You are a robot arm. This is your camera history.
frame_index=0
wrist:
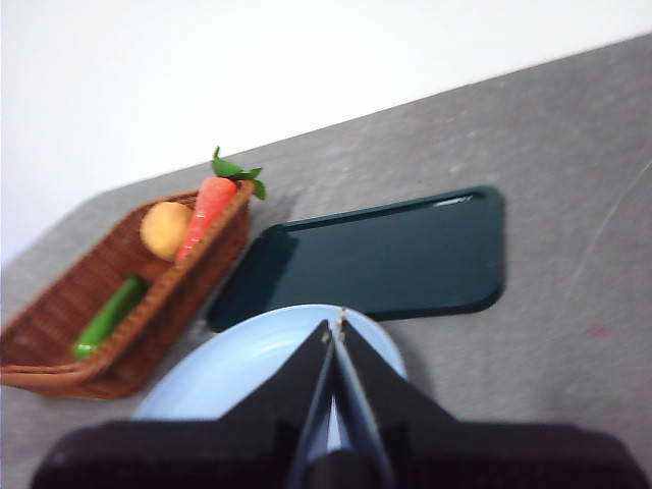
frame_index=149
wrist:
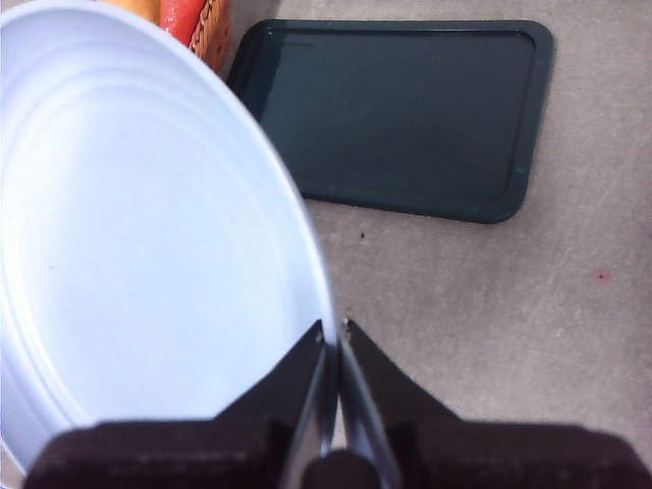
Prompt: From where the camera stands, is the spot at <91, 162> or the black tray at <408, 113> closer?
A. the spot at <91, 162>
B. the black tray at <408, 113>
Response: A

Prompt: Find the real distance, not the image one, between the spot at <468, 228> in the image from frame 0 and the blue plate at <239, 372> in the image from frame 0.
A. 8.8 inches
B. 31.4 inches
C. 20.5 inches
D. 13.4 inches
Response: A

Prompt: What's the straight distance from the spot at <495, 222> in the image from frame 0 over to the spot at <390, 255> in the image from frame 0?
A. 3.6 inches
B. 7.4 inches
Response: A

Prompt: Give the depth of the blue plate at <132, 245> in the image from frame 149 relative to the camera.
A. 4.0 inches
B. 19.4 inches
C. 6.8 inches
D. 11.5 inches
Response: C

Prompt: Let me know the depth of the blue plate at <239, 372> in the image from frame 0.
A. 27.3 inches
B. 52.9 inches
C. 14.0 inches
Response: C

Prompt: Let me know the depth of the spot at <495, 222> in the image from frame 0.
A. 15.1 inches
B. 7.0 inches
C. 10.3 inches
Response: A

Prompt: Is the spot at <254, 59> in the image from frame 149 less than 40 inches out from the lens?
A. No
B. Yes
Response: B

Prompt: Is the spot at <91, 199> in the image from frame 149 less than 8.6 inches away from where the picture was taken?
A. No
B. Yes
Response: B

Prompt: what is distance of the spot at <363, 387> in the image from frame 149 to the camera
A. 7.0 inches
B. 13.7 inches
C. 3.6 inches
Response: C

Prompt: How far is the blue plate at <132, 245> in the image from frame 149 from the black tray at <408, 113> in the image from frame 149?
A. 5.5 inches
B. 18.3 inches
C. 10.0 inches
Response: C

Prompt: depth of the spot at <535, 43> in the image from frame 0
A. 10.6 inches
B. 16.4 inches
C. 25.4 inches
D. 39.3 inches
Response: C

